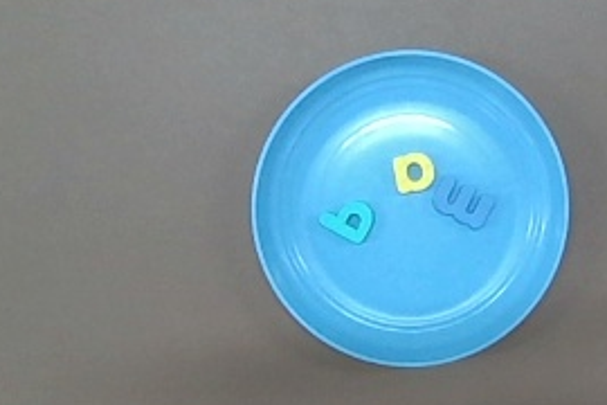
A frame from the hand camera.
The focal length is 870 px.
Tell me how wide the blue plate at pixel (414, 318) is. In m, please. 0.198 m.
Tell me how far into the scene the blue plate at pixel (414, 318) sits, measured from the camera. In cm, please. 56.8 cm.
